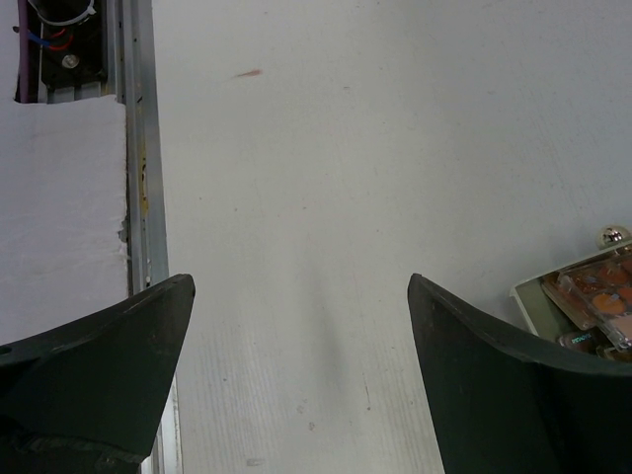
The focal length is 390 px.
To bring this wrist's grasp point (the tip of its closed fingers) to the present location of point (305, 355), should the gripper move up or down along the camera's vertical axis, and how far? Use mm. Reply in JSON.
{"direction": "down", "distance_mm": 78}

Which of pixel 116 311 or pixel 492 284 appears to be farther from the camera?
pixel 492 284

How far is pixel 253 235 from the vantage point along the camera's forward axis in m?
0.363

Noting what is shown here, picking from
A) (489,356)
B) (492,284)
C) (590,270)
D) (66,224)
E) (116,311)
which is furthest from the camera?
(66,224)

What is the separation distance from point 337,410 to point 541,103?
361 millimetres

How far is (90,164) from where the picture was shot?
0.393 meters

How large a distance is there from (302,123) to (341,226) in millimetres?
120

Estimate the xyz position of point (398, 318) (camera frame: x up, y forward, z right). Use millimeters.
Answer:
(-65, 332, 71)

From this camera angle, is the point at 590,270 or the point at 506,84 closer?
the point at 590,270

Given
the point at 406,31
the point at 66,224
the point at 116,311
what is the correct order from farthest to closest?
the point at 406,31, the point at 66,224, the point at 116,311

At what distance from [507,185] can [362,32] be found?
23.3 centimetres

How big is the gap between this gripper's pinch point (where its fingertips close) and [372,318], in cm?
19.8

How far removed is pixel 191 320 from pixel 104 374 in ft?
0.857

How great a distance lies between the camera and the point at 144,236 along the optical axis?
0.374 meters

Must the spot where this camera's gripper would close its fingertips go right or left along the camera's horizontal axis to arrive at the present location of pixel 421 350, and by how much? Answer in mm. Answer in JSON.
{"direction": "right", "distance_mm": 43}

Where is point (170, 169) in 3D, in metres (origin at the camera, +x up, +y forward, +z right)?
(0.074, 0.390, -0.148)

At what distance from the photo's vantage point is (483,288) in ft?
1.105

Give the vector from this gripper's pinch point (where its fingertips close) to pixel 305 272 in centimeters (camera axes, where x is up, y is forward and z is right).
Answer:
(-1.0, 20.0, -0.3)

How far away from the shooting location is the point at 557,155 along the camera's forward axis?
1.227 feet

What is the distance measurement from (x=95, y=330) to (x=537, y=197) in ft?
1.251

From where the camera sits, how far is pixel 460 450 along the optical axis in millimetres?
99

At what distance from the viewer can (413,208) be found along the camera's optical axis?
363mm

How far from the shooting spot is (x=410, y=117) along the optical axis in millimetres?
395

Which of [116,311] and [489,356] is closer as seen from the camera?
[489,356]

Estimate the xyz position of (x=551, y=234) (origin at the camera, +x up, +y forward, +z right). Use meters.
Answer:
(0.008, 0.349, 0.214)

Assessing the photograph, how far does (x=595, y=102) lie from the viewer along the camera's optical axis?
390 mm

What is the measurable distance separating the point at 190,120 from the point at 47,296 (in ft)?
0.715
